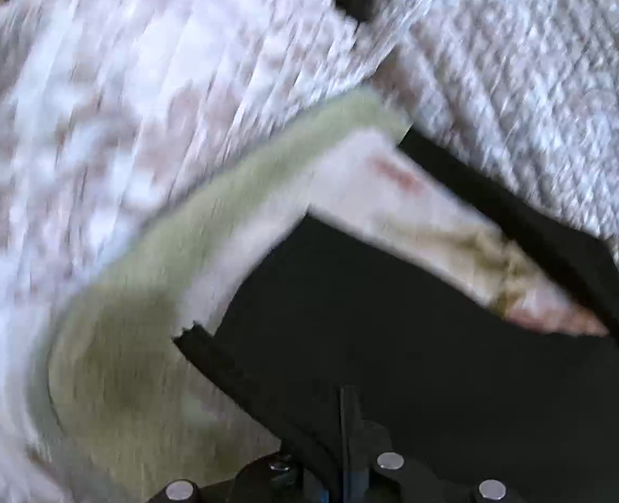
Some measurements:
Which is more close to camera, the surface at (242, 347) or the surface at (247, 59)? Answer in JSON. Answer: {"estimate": "surface at (242, 347)"}
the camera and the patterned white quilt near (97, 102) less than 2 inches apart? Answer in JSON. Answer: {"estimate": false}
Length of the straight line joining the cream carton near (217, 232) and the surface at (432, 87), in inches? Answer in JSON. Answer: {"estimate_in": null}
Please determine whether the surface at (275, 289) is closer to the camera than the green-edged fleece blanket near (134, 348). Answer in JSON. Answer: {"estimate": false}
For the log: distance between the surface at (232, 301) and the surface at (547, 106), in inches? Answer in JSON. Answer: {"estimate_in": 19.4}
